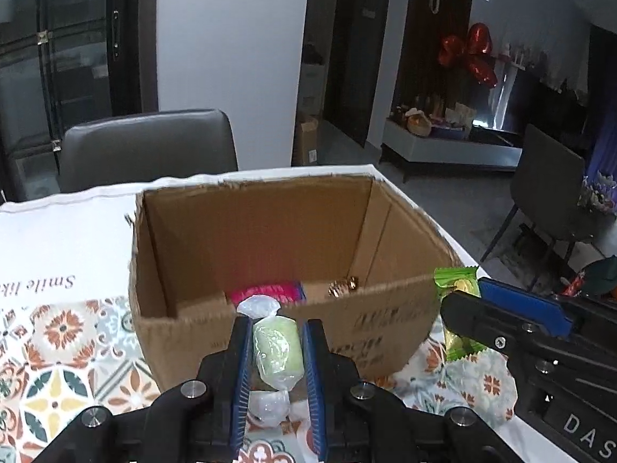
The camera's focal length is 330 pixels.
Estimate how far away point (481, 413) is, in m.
0.266
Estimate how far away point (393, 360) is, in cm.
27.9
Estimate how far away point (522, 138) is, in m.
2.632
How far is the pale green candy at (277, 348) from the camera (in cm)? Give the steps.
Physical size ≈ 2.9 cm
Opposite edges: (273, 315), (283, 390)
Size in the image = sqrt((283 - 273)^2 + (390 - 315)^2) = 76 px
Depth = focal length * physical size / size in the image = 330 * 2.9 / 76 = 12.6 cm
